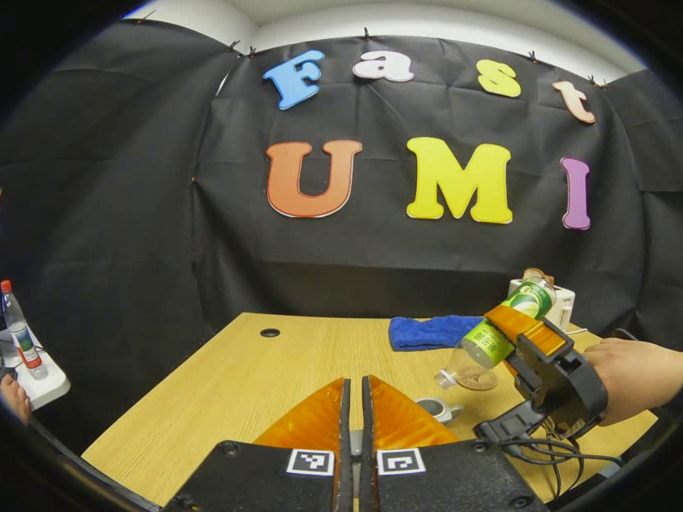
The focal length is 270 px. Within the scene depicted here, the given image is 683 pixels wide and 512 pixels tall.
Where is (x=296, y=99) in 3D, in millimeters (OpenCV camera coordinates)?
(-176, -676, 800)

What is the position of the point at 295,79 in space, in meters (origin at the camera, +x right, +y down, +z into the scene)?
(-0.193, -0.811, 0.799)

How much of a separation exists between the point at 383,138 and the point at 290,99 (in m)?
0.419

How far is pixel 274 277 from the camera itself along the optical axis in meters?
0.778

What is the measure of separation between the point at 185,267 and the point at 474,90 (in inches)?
49.03

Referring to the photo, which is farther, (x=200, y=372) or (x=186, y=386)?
(x=200, y=372)

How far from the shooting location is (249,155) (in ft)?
2.597

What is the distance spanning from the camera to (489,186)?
2.246 feet

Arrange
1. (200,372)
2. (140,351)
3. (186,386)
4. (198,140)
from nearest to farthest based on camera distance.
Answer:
(186,386), (200,372), (140,351), (198,140)

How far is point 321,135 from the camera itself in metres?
0.781

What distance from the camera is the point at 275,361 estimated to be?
18.32 inches

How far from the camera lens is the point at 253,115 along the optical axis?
797mm

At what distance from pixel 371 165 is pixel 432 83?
48.0 centimetres

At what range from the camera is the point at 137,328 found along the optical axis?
20.60 inches

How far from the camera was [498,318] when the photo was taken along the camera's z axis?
22.6 centimetres

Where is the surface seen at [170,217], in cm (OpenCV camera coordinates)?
(-53.3, -14.5, 67.1)

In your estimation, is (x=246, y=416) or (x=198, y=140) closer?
(x=246, y=416)

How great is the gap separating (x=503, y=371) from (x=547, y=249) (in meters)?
0.518

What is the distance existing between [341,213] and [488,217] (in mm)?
448

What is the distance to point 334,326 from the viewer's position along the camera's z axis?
0.677 metres

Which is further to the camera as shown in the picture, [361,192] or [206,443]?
[361,192]

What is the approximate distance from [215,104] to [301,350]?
106.2 cm

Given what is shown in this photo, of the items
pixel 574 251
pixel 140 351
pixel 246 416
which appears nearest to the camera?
pixel 246 416
